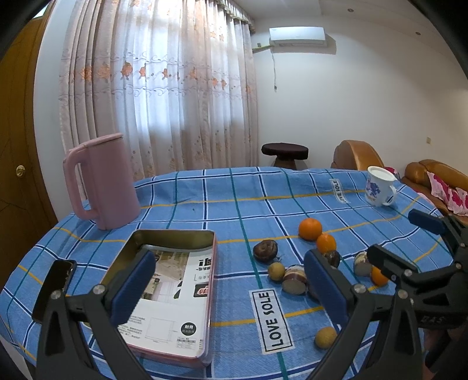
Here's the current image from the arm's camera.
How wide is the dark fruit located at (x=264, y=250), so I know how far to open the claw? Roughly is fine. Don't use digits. four centimetres
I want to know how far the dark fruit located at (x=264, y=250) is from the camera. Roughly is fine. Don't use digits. twenty-seven centimetres
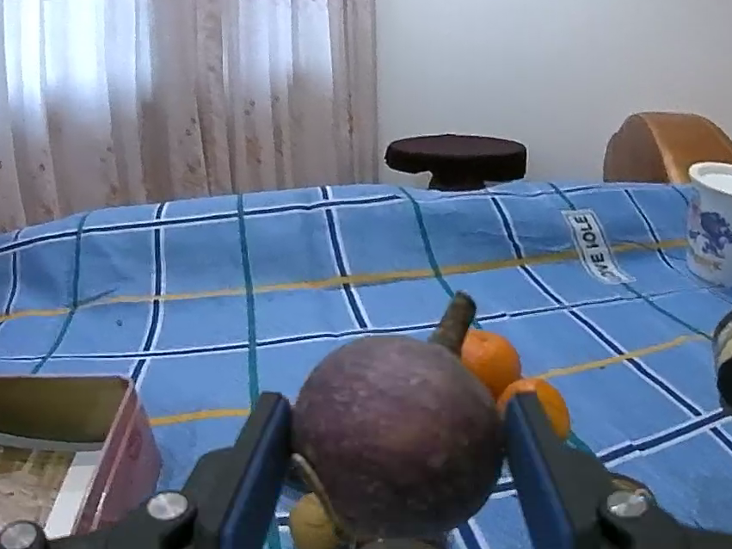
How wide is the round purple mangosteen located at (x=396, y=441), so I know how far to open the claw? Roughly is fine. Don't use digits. four centimetres
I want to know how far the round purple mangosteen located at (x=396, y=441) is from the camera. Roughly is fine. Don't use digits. ten centimetres
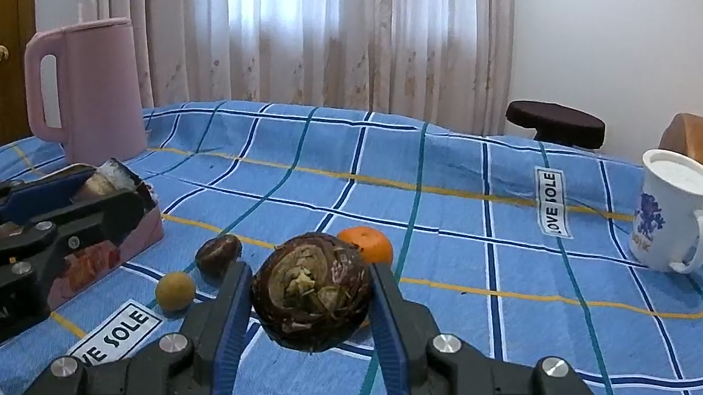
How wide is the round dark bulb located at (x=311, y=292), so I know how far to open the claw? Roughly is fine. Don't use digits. four centimetres
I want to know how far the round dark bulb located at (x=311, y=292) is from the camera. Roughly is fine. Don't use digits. ten centimetres
